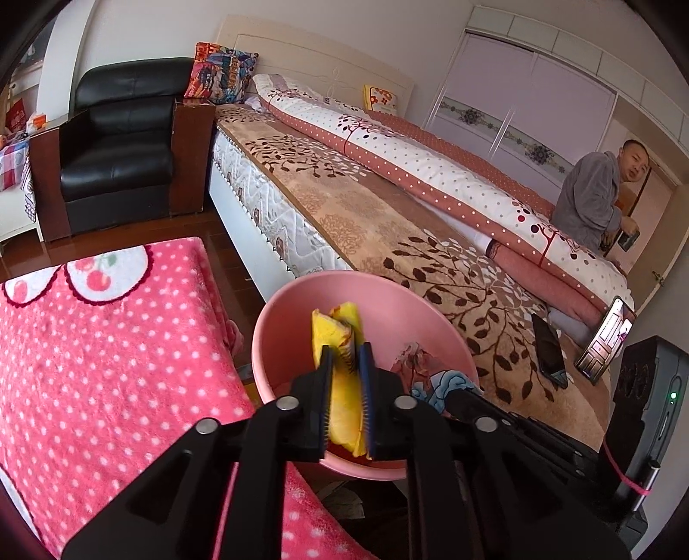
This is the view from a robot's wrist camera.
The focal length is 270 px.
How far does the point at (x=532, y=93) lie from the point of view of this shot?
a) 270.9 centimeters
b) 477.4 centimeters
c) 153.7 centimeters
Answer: c
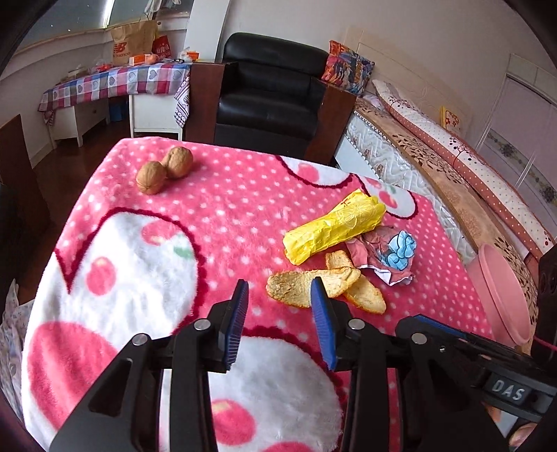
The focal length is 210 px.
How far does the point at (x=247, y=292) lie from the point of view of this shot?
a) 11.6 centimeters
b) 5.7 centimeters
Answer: a
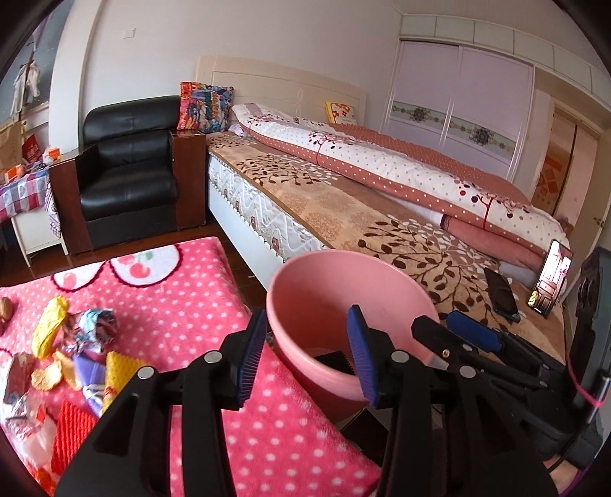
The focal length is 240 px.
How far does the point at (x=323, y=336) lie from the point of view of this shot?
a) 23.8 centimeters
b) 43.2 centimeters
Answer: b
